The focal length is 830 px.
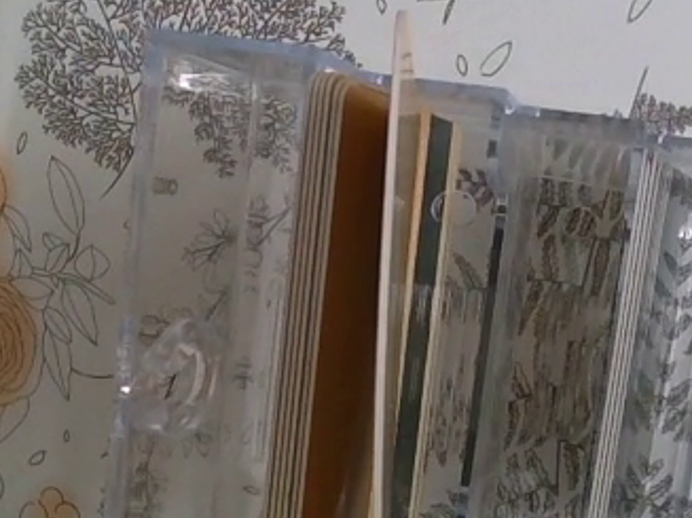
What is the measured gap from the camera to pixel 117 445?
22.1cm

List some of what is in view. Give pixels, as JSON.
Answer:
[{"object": "tan card", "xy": [388, 294]}]

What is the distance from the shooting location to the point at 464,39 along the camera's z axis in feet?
0.648

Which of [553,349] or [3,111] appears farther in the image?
[3,111]

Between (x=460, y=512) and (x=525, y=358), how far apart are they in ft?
0.140

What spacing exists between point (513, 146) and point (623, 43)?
35mm

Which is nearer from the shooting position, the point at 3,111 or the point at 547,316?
the point at 547,316

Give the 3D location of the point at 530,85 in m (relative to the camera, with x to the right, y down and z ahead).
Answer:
(0.044, -0.041, 0.196)

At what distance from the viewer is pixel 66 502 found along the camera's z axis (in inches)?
8.85

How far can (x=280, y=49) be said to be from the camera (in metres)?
0.206

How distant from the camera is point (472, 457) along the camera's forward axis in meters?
0.204

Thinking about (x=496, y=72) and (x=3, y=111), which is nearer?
(x=496, y=72)

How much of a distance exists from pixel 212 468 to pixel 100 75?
0.106m

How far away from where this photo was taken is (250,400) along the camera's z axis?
213mm

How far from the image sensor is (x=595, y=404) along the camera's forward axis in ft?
0.647

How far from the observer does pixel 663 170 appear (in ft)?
0.629

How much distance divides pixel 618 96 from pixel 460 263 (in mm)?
54

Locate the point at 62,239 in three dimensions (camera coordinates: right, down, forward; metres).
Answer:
(-0.075, -0.005, 0.220)
